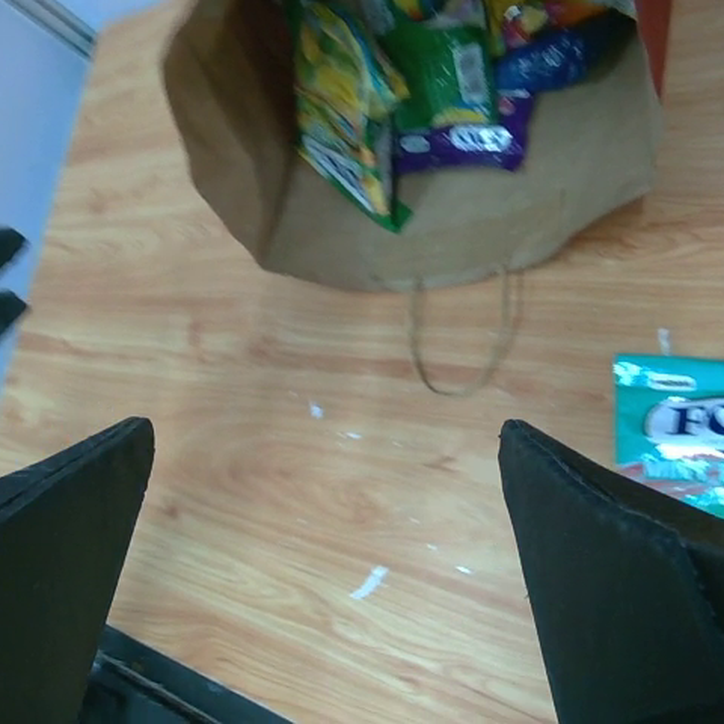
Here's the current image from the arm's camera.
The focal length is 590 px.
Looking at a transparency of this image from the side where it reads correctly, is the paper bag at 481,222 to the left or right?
right

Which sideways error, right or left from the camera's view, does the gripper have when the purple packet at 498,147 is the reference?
left

